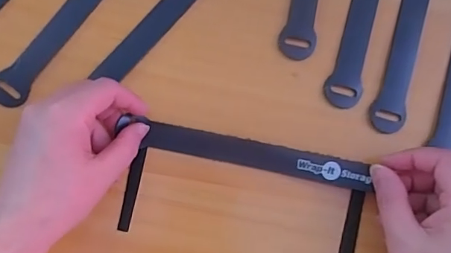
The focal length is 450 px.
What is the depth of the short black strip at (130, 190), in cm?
33.1
